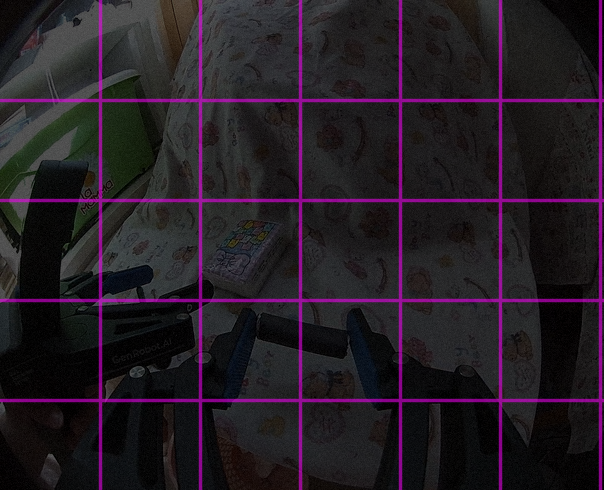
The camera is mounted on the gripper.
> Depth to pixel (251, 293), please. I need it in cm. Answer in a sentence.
It's roughly 18.5 centimetres from the lens.
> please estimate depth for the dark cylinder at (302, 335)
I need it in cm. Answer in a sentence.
Its depth is about 11.2 centimetres.
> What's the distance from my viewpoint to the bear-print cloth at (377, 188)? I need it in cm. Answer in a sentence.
Its depth is about 18.6 centimetres.
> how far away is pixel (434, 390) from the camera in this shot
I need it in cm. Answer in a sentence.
The depth is 5.9 centimetres.
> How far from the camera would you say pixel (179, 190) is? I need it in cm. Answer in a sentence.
The depth is 28.3 centimetres.
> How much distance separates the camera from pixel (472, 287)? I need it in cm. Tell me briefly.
16.3 centimetres, roughly.
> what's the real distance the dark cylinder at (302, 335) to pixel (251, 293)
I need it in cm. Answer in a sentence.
That's roughly 8.5 centimetres.
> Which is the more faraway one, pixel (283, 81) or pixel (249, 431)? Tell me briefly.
Pixel (283, 81), by depth.
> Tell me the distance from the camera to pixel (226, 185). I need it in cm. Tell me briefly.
Estimated at 25.0 centimetres.
